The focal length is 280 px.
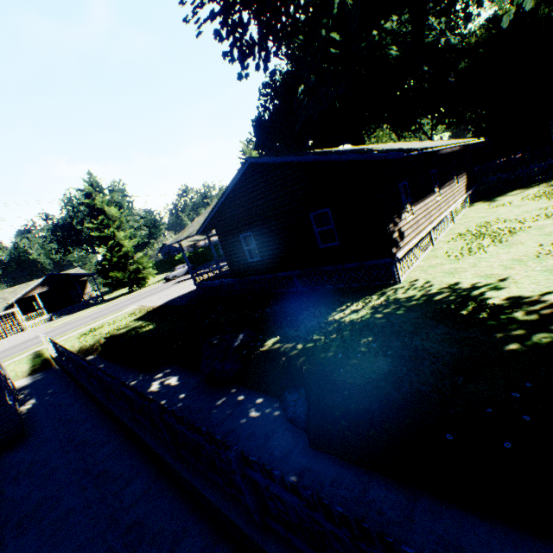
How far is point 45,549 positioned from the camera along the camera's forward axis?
565 centimetres

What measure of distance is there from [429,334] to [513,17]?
47359 millimetres

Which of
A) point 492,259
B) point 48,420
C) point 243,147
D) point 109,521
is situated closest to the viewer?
point 109,521

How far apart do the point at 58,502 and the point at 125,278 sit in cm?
3868

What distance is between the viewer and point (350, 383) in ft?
19.6

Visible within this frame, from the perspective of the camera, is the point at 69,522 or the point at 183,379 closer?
the point at 69,522

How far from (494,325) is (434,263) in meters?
5.68

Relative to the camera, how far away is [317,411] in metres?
5.96

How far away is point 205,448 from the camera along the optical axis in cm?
429

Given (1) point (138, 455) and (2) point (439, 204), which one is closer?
(1) point (138, 455)

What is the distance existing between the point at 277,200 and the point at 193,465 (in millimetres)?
10628

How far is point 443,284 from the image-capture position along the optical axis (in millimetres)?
9289

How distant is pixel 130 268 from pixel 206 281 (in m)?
27.4

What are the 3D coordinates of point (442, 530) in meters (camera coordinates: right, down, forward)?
(2.35, 3.58, 3.90)

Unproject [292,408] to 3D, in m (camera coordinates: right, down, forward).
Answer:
(0.40, 3.28, 6.89)

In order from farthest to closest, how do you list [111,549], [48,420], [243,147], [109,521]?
[243,147]
[48,420]
[109,521]
[111,549]

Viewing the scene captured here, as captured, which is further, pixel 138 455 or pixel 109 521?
pixel 138 455

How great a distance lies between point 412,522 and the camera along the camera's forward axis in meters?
4.11

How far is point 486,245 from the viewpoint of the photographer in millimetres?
11609

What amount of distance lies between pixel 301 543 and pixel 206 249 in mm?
51588

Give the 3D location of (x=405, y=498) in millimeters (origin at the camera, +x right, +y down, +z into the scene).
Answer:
(2075, 3560, 4441)

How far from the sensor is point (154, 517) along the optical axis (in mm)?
5570

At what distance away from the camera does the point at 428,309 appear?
8.00 meters
